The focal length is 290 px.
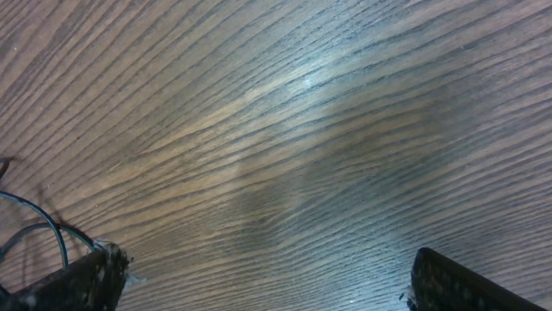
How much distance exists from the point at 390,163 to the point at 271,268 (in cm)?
9.9

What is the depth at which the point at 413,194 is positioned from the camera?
6.20 inches

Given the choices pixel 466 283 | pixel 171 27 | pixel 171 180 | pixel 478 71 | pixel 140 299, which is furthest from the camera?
pixel 140 299

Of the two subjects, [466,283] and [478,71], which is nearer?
[466,283]

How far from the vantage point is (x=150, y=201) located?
20.2cm

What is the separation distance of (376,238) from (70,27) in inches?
9.42

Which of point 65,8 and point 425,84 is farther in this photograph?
point 65,8

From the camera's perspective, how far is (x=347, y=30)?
0.494 feet

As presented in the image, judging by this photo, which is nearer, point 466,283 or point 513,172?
point 466,283

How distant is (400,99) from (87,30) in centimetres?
20.1

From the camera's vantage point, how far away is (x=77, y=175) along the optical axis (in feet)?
0.704

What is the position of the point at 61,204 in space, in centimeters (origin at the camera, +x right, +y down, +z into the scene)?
(-16.8, 3.8, 22.4)

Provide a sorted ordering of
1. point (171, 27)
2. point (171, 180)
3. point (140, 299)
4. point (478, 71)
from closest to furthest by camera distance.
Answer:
point (478, 71) < point (171, 27) < point (171, 180) < point (140, 299)

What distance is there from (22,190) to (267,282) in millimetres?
212

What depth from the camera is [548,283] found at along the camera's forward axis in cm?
14.9

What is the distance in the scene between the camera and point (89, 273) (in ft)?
0.245

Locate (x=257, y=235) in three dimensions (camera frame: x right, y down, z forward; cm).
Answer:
(-1.2, 5.1, 18.6)

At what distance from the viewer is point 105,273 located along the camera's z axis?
3.20 inches

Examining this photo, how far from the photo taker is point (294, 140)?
168 millimetres

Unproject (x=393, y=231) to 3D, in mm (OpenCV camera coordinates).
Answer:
(66, 43, 164)

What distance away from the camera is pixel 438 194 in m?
0.154

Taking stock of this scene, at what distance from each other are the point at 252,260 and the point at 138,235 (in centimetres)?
8.8

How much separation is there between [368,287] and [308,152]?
8.9 cm
